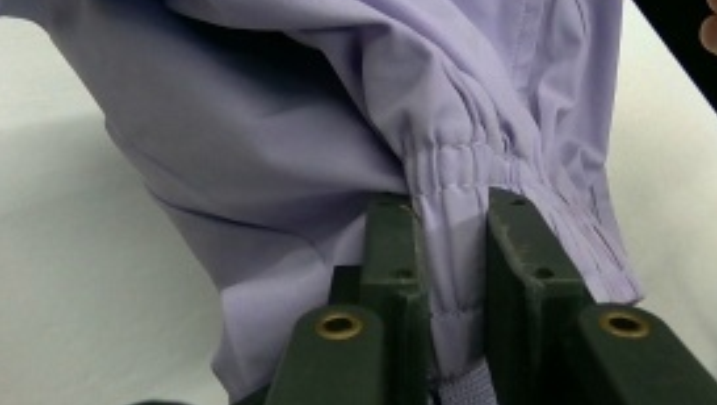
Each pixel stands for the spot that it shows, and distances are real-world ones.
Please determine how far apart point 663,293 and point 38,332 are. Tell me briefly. Roughly 33.7 cm in a straight line.
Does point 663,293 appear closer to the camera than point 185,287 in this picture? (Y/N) N.
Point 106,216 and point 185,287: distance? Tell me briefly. Around 4.0 cm, point to point.
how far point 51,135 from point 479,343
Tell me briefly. Somewhere around 19.5 cm.
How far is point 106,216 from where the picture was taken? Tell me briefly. About 22.4 cm.
